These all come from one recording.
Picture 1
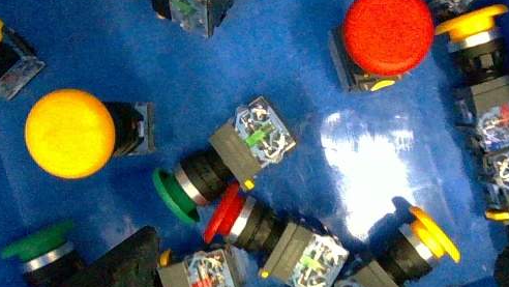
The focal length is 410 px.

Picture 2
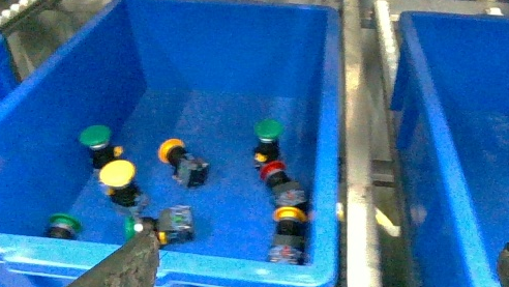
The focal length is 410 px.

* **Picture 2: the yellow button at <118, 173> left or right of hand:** left
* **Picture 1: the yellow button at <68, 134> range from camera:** 17.3 cm
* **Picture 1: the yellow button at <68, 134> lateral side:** left
